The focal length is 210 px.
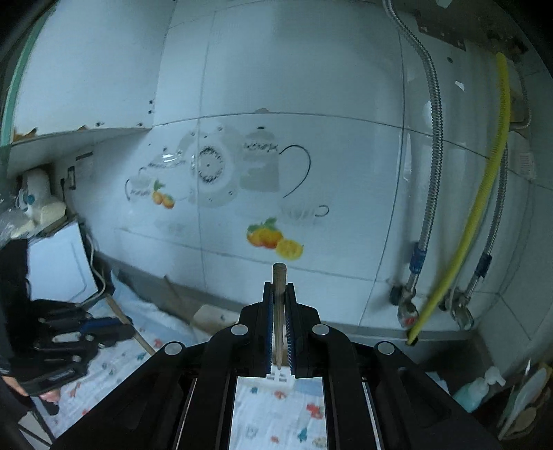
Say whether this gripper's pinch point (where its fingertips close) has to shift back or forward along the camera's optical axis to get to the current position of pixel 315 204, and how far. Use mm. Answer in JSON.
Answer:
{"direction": "forward", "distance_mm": 188}

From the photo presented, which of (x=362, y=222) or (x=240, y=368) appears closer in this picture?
(x=240, y=368)

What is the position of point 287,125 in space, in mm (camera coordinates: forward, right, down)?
(286, 17, -163)

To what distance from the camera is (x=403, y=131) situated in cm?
24.2

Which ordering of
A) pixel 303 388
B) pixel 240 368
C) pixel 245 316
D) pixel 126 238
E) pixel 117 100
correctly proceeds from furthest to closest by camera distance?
1. pixel 126 238
2. pixel 303 388
3. pixel 117 100
4. pixel 245 316
5. pixel 240 368

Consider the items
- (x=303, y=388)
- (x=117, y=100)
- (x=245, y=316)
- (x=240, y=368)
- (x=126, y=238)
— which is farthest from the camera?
(x=126, y=238)

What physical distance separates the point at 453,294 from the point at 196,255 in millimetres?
507

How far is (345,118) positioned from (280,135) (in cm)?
10.0

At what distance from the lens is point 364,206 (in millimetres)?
298

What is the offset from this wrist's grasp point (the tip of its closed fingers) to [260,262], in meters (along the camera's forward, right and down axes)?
(0.249, -0.028, 0.011)

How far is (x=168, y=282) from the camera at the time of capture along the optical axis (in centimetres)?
46.9

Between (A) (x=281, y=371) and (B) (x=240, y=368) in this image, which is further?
(A) (x=281, y=371)

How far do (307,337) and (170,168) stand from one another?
0.395 meters

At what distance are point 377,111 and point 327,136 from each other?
3.49 inches

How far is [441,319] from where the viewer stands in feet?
1.022

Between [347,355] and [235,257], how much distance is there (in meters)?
0.343

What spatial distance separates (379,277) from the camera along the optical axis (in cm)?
32.8

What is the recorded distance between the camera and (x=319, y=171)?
299 mm

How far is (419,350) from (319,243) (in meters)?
0.327

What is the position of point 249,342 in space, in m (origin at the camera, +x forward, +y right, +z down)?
(0.075, -0.010, 0.042)

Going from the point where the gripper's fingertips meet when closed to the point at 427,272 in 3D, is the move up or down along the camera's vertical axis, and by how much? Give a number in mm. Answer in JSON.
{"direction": "down", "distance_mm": 29}

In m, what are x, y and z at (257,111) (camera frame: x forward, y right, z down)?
(0.289, -0.028, -0.192)

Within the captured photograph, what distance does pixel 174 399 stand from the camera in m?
0.047

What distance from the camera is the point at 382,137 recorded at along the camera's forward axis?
25.6 cm

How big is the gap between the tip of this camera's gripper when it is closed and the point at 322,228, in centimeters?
21.6

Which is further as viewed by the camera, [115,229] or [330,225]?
[115,229]

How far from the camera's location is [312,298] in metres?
0.377
